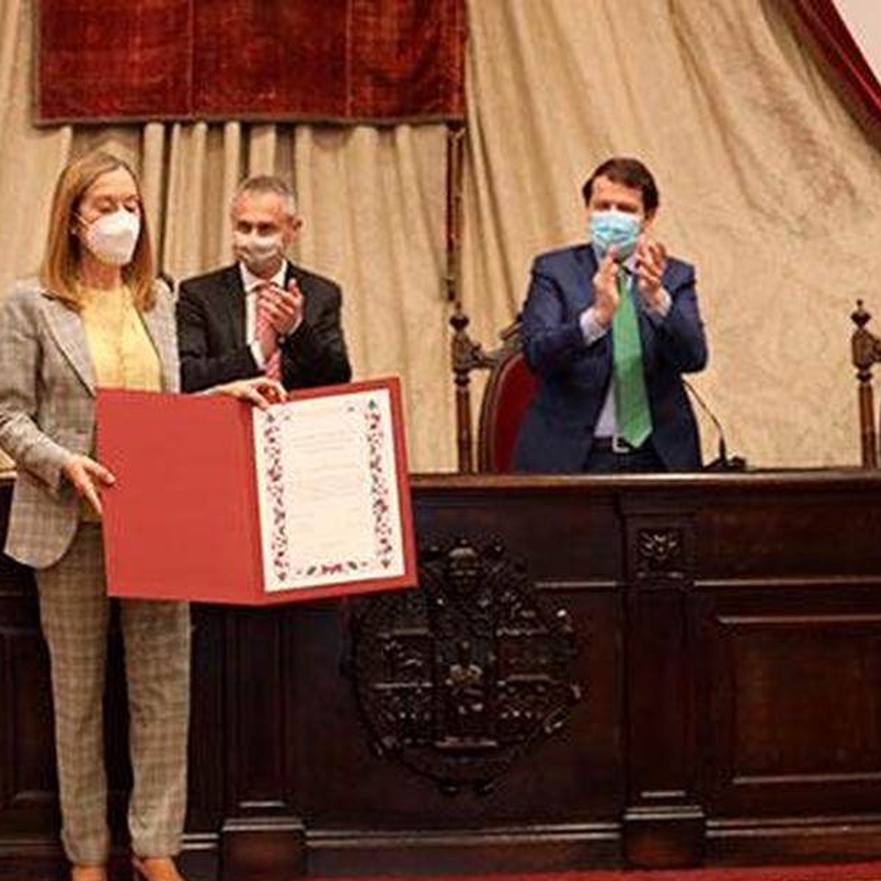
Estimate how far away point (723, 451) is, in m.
5.29
